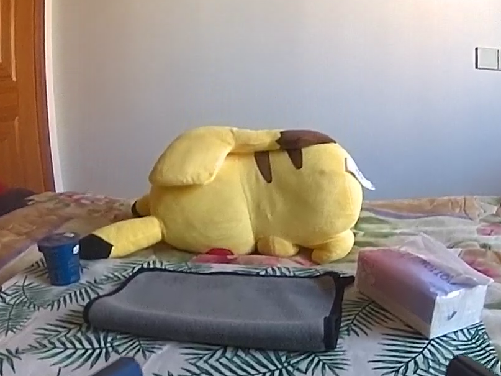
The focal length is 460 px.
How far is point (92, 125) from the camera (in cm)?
186.8
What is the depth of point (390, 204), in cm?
101.3
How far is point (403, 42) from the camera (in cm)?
157.2
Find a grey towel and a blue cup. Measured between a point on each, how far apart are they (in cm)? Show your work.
Grey towel: at (216, 296), depth ≈ 57.3 cm
Blue cup: at (61, 252), depth ≈ 60.4 cm
Gap in the image plane ≈ 24.6 cm
Depth gap = 60.4 - 57.3 = 3.1 cm
Total distance = sqrt(gap in the image plane^2 + depth gap^2) = sqrt(24.6^2 + 3.1^2) = 24.8 cm
